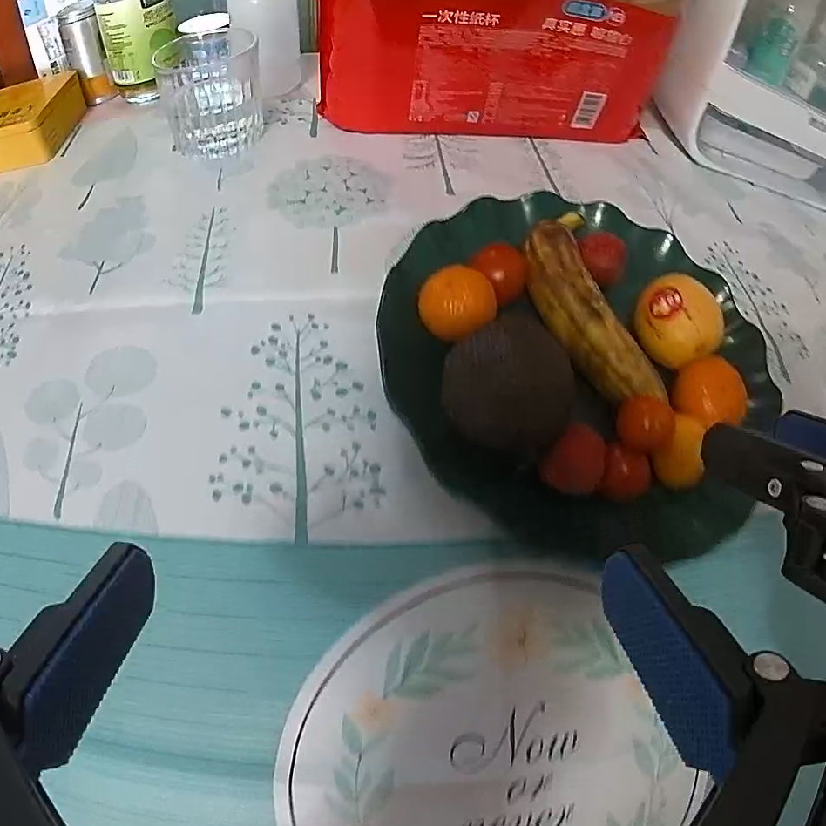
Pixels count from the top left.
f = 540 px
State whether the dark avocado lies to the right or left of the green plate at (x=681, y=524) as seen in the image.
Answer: Left
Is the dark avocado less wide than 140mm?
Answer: Yes
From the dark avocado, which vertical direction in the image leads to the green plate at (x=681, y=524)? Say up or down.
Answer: Down
